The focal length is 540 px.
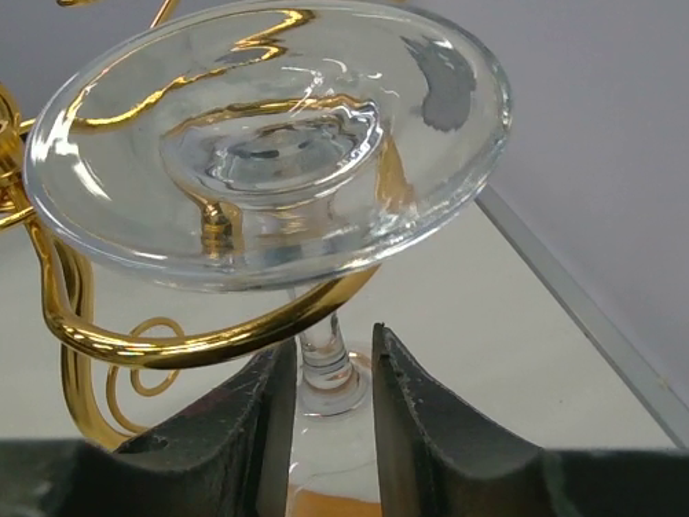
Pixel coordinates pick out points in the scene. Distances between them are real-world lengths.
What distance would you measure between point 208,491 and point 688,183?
14.87 inches

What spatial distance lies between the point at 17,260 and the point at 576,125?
2.117 ft

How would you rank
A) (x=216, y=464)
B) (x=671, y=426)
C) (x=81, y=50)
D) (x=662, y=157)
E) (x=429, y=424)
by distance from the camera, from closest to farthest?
1. (x=216, y=464)
2. (x=429, y=424)
3. (x=662, y=157)
4. (x=671, y=426)
5. (x=81, y=50)

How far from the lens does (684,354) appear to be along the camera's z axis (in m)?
0.394

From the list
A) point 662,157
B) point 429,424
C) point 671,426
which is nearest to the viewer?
point 429,424

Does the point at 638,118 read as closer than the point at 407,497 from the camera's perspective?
No

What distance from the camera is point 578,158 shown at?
0.449 metres

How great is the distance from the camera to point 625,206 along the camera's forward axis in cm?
40.9

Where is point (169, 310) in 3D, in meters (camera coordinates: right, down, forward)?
(-0.180, 0.053, 0.554)

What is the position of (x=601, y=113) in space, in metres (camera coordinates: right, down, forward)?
(0.192, -0.108, 0.400)

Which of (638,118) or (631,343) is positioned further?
(631,343)

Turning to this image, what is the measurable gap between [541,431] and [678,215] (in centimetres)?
17.9

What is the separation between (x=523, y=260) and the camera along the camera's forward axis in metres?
0.516

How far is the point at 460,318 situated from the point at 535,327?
0.065 meters

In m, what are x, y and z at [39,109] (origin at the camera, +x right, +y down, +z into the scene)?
(-0.511, -0.250, 0.901)

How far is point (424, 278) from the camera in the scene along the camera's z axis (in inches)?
20.56

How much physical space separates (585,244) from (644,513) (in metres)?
0.488

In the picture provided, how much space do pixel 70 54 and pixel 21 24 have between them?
0.247 ft

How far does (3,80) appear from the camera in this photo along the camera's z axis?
859 mm

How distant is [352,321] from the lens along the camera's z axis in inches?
19.71

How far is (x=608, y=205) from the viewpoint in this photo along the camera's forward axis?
1.401ft

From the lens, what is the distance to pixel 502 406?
0.414 meters
